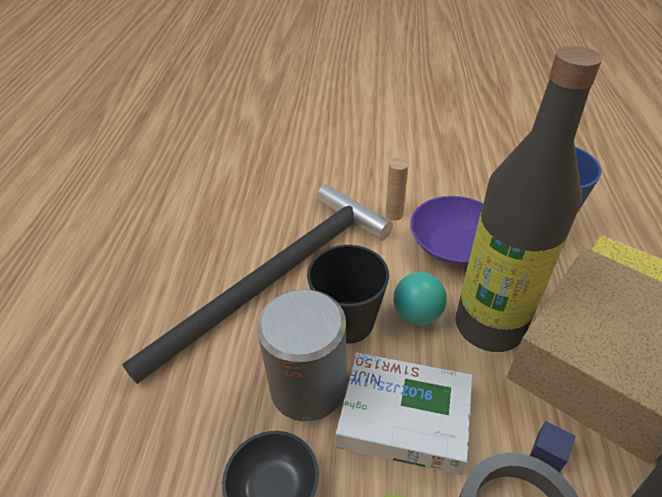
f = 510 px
**Question:** Distance from camera: which is greater, the spot at (355,372) or the cup at pixel (352,285)?
**Answer:** The cup at pixel (352,285)

**Question:** Depth to the block at pixel (553,446), please. No need to be exact. Spell it out.
**Answer:** Forty-three centimetres

**Question:** Nearer to camera: the ball at pixel (420,299), or the can at pixel (303,353)?
**Answer:** The can

**Question:** distance from camera to the spot at (588,39)? No need to be exact. Spell it out.
**Answer:** One hundred five centimetres

**Question:** Give the depth of the spot at (538,231) relative to the camera. No need to be exact. Spell it out.
**Answer:** Forty-one centimetres

**Question:** How far apart are the ball at pixel (420,299) and the spot at (468,23) in real space, point to point? No need to be exact. Spell it out.
**Answer:** Eighty-four centimetres

**Question:** The spot at (438,243): more than 90 centimetres from the lens or not?
**Answer:** No

**Question:** How far back from the lens is the spot at (558,441)? No need to be exact. Spell it out.
**Answer:** Forty-three centimetres

